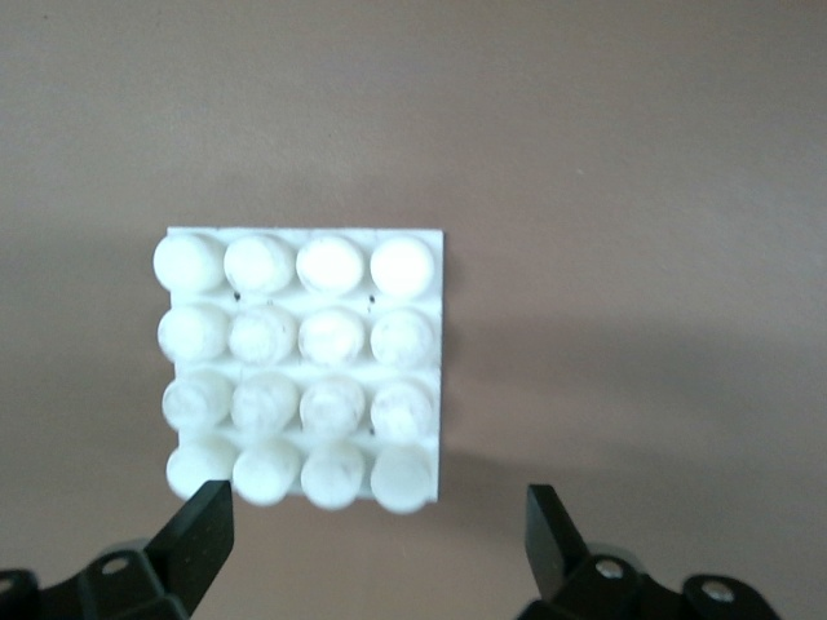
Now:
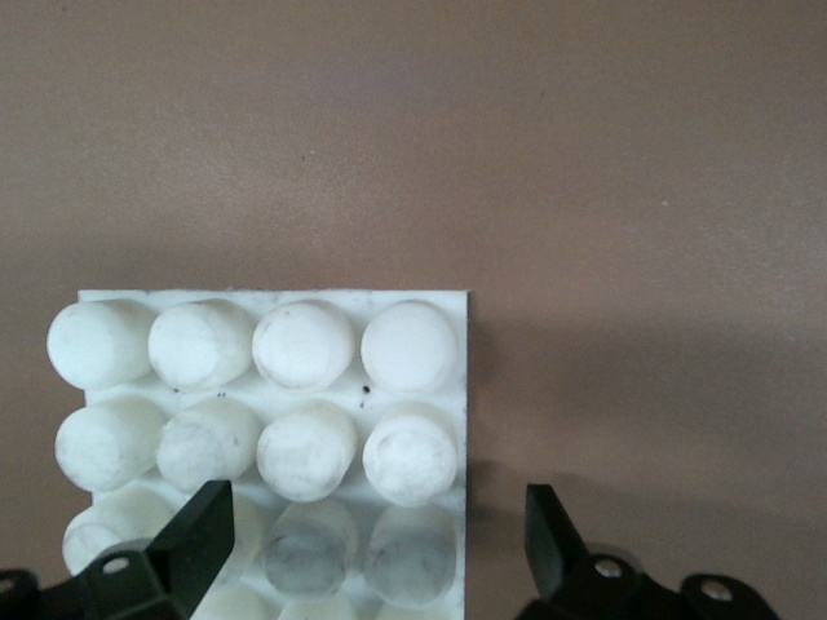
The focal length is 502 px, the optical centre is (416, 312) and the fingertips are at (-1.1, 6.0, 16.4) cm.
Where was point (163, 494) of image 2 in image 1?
[228, 372]
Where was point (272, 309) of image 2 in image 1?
[308, 240]
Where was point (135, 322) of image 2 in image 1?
[212, 248]
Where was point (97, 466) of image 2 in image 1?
[188, 346]
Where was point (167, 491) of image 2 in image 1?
[230, 370]
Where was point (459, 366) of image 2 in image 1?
[437, 279]
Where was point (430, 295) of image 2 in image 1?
[417, 232]
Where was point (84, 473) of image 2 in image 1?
[178, 351]
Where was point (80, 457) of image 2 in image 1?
[176, 340]
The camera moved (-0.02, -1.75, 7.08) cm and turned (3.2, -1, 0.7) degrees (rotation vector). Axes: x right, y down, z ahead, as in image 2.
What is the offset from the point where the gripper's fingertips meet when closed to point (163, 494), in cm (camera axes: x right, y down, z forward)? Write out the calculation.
Same point in image 1: (228, 372)
Lens distortion: small
Without the rotation = (228, 372) rotated by (-3.2, 1, -0.7) degrees = (237, 402)
Shift in y = 402 - 494 = -92 px
Pixels from centre = 402 - 312 = 90 px
Depth = (focal length × move down - pixels from centre × move ahead) / shift = (502 × (-1.75) - 90 × 7.08) / (-92) = (-878.5 - 637.2) / (-92) = -1515.7 / (-92) = 16.5 cm
Right of the camera = (x - centre x) × depth / focal length = (163 - 416) × 16.5 / 502 = -8.3 cm
Down from the camera = (y - centre y) × depth / focal length = (494 - 312) × 16.5 / 502 = 6.0 cm
Offset = (right, down, depth) - fingertips = (-8.3, 6.0, 16.5) - (-1.1, 6.0, 16.4) = (-7.2, 0.0, 0.1) cm
Between the fingers? no
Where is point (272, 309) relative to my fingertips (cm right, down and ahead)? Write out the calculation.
Same point in image 1: (308, 240)
Lens distortion: small
Without the rotation = (308, 240) rotated by (-3.2, 1, -0.7) degrees = (317, 270)
Shift in x = 317 - 272 = 45 px
Pixels from centre = 317 - 416 = -99 px
Depth = (focal length × move right - pixels from centre × move ahead) / shift = (502 × (-0.02) - (-99) × 7.08) / 45 = (-10.04 - (-700.92)) / 45 = 690.88 / 45 = 15.4 cm
Right of the camera = (x - centre x) × depth / focal length = (272 - 416) × 15.4 / 502 = -4.4 cm
Down from the camera = (y - centre y) × depth / focal length = (309 - 312) × 15.4 / 502 = -0.1 cm
Offset = (right, down, depth) - fingertips = (-4.4, -0.1, 15.4) - (-1.1, 6.0, 16.4) = (-3.3, -6.1, -1.0) cm
Between the fingers? no
